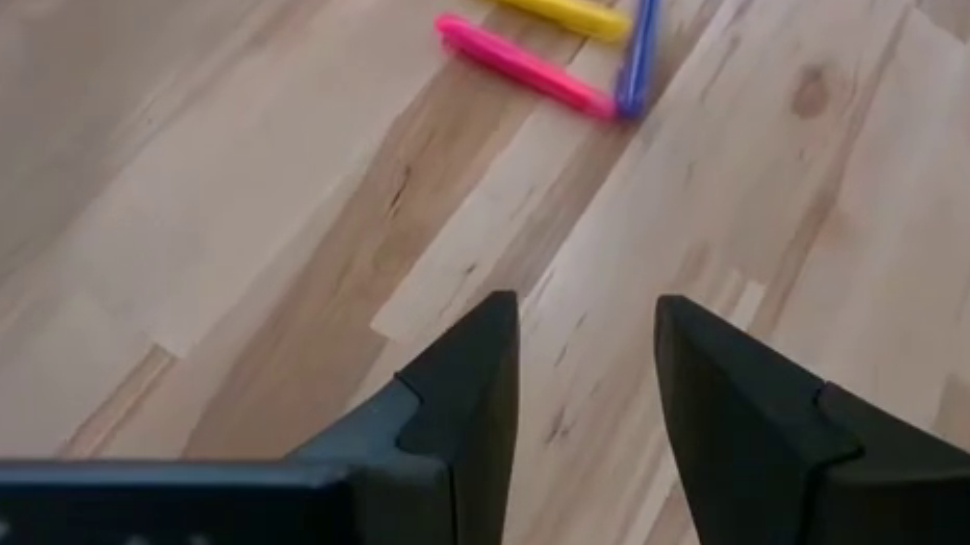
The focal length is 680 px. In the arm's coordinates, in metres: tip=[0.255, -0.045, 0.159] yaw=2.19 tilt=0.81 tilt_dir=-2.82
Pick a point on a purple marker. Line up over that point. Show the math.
Purple marker: at (631, 82)
Where the gripper would land: (439, 430)
Error right in the image ≈ 0.076 m
Error up in the image ≈ 0.156 m
Image right, in the arm's axes = (cos(yaw), sin(yaw)) = (cos(2.19), sin(2.19)) = (-0.580, 0.814)
Image up, in the arm's axes = (-sin(yaw), cos(yaw)) = (-0.814, -0.580)
Move = error right × image right + error up × image up = 0.076 × (-0.580, 0.814) + 0.156 × (-0.814, -0.580) = (-0.171, -0.029) m
Target = tip + move = (0.255, -0.045) + (-0.171, -0.029) = (0.084, -0.074) m
Length of the move = √((-0.171)² + (-0.029)²) = 0.173 m
Lined up already (within 0.02 m)? 0.173 ≥ 0.02, so no
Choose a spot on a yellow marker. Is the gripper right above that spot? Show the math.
Yellow marker: at (585, 17)
Where the gripper would land: (439, 430)
Error right in the image ≈ 0.054 m
Error up in the image ≈ 0.186 m
Image right, in the arm's axes = (cos(yaw), sin(yaw)) = (cos(2.19), sin(2.19)) = (-0.580, 0.814)
Image up, in the arm's axes = (-sin(yaw), cos(yaw)) = (-0.814, -0.580)
Move = error right × image right + error up × image up = 0.054 × (-0.580, 0.814) + 0.186 × (-0.814, -0.580) = (-0.183, -0.064) m
Target = tip + move = (0.255, -0.045) + (-0.183, -0.064) = (0.072, -0.109) m
Length of the move = √((-0.183)² + (-0.064)²) = 0.194 m
Lined up (within 0.02 m)? 0.194 ≥ 0.02, so no
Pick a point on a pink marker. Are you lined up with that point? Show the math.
Pink marker: at (465, 38)
Where the gripper would land: (439, 430)
Error right in the image ≈ -0.002 m
Error up in the image ≈ 0.165 m
Image right, in the arm's axes = (cos(yaw), sin(yaw)) = (cos(2.19), sin(2.19)) = (-0.580, 0.814)
Image up, in the arm's axes = (-sin(yaw), cos(yaw)) = (-0.814, -0.580)
Move = error right × image right + error up × image up = -0.002 × (-0.580, 0.814) + 0.165 × (-0.814, -0.580) = (-0.133, -0.097) m
Target = tip + move = (0.255, -0.045) + (-0.133, -0.097) = (0.122, -0.142) m
Length of the move = √((-0.133)² + (-0.097)²) = 0.165 m
Lined up (within 0.02 m)? 0.165 ≥ 0.02, so no
